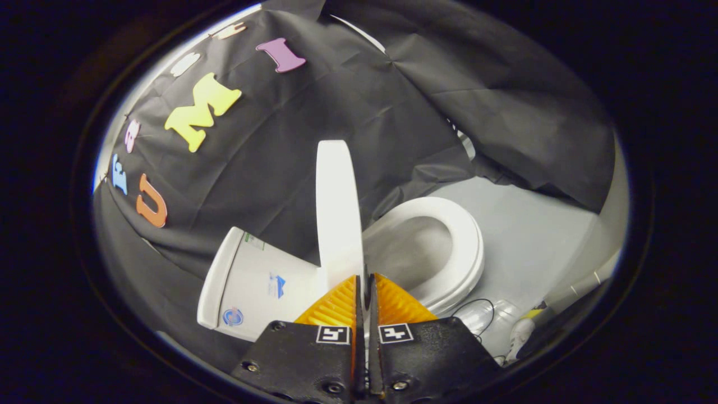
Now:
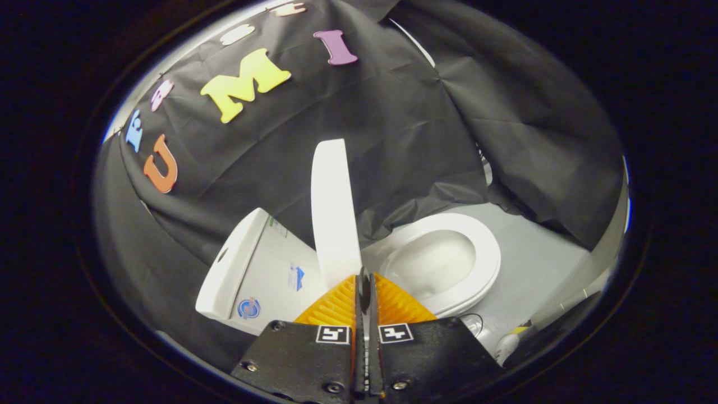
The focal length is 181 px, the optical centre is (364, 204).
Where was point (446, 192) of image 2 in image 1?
[428, 173]
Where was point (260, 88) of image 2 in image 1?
[216, 112]
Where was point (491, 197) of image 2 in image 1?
[477, 171]
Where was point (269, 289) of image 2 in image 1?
[250, 300]
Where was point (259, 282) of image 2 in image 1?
[239, 294]
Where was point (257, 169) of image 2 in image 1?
[235, 188]
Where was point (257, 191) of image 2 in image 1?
[239, 210]
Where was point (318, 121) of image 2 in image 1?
[280, 130]
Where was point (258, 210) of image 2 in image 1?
[233, 228]
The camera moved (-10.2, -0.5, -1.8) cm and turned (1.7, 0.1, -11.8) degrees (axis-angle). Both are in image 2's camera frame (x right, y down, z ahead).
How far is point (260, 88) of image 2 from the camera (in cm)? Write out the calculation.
In image 1: (216, 112)
Lens distortion: too large to triangulate
Estimated depth ~ 54.6 cm
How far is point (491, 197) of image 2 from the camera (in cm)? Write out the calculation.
In image 1: (477, 171)
Lens distortion: too large to triangulate
Estimated depth ~ 101.8 cm
